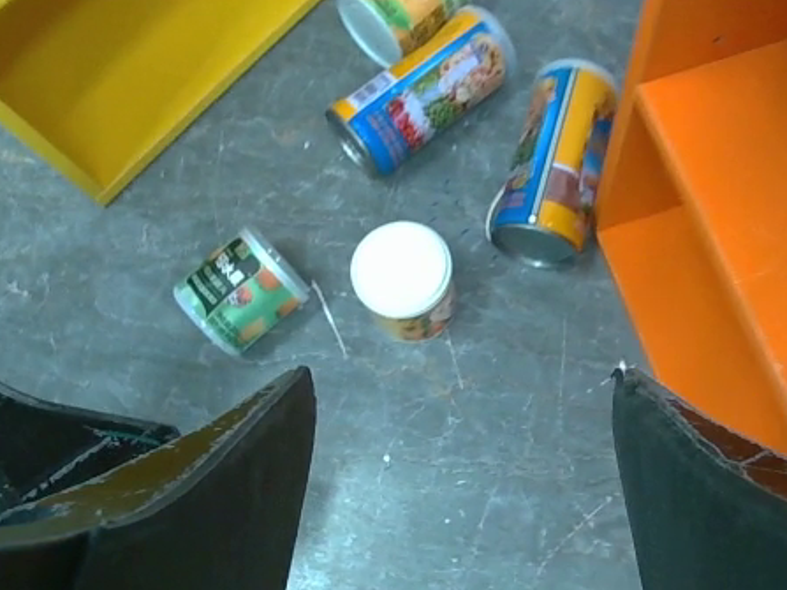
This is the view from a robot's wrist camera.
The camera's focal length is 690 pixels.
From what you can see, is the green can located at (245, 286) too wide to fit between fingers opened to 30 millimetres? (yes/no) Yes
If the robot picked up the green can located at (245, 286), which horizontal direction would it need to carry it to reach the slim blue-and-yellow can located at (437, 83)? Right
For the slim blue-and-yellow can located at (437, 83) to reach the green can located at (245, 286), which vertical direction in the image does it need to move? Down
